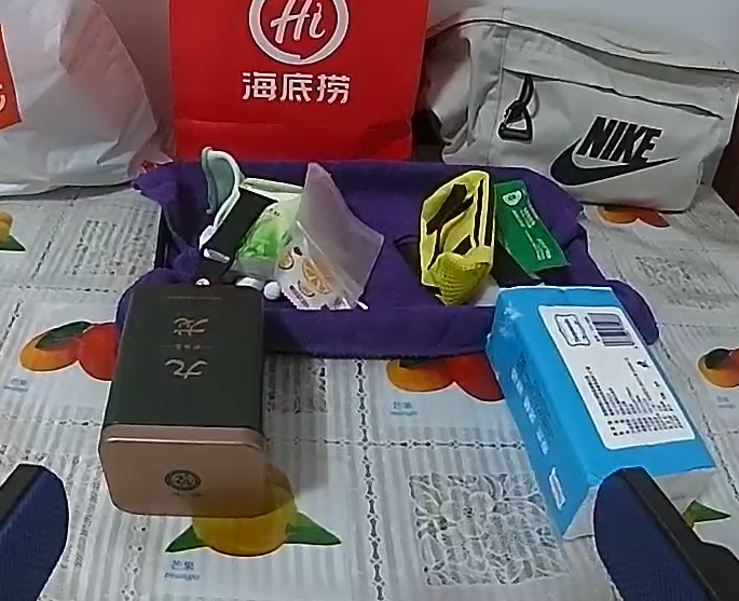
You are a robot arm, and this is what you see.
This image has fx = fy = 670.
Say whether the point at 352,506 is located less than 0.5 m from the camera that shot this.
Yes
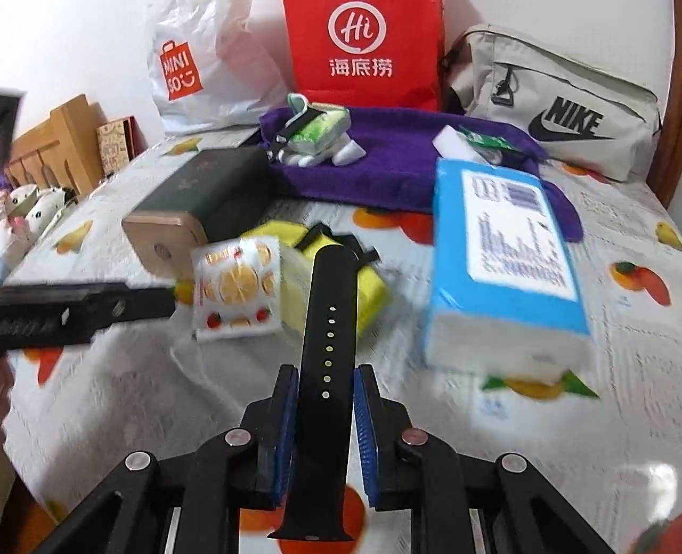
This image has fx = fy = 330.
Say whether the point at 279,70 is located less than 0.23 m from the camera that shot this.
No
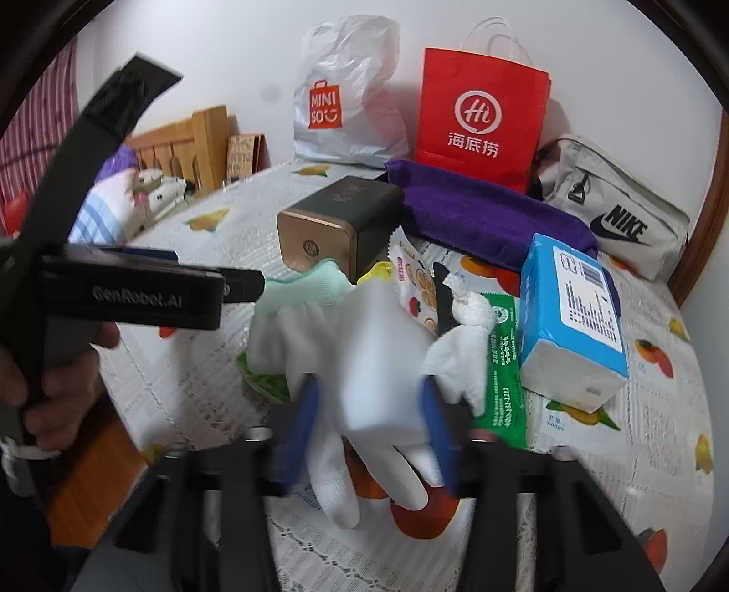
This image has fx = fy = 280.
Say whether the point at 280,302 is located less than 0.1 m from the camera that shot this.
No
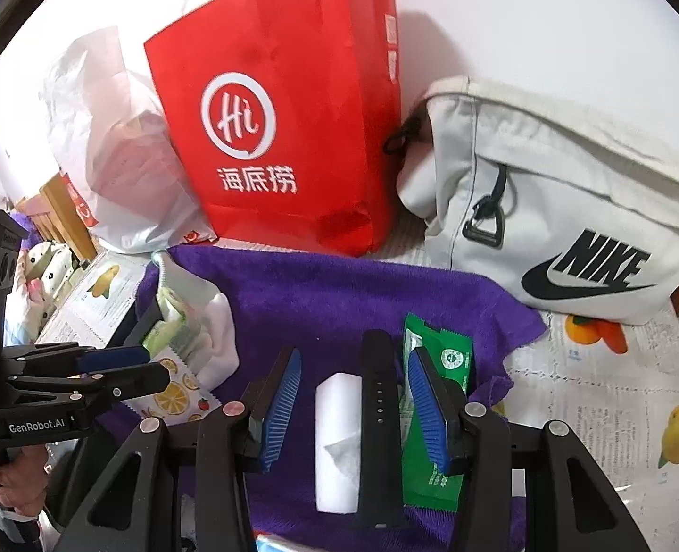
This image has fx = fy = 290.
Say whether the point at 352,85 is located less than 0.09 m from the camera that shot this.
No
